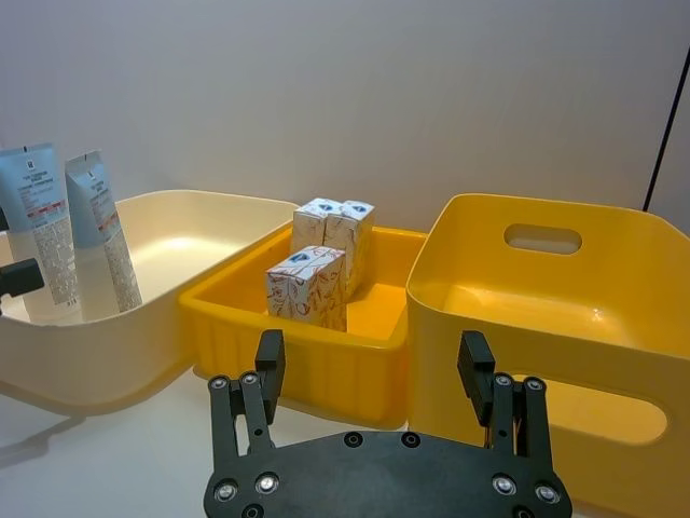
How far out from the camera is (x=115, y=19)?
0.567 meters

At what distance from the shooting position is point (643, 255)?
42.1cm

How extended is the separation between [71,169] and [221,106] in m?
0.304

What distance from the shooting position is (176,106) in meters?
0.583

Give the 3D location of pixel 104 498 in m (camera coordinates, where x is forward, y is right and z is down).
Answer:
(0.249, -0.144, 0.142)

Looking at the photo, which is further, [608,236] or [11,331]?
[608,236]

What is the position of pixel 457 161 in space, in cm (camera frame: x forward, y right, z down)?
(47.9, 12.5, -11.0)

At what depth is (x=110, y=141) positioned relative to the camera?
0.647 m

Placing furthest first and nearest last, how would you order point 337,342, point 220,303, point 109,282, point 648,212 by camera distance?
point 648,212
point 220,303
point 109,282
point 337,342

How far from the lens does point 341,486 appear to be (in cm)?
10.7

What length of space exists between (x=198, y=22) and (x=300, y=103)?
16.8 centimetres

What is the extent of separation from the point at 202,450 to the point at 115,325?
104 mm

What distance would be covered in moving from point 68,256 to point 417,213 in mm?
361

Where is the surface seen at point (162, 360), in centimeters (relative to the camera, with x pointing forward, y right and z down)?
(33.5, -14.6, 8.1)

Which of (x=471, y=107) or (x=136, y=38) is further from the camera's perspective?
(x=136, y=38)

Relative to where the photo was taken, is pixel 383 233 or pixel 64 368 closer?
pixel 64 368

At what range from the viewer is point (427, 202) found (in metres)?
0.507

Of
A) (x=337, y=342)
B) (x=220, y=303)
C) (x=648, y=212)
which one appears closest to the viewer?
(x=337, y=342)

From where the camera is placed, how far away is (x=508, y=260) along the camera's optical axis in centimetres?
48.9

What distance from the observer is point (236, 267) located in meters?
0.389

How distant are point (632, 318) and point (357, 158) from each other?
345 millimetres

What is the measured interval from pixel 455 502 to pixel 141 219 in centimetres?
59.6

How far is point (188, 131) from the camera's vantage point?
59.1 centimetres
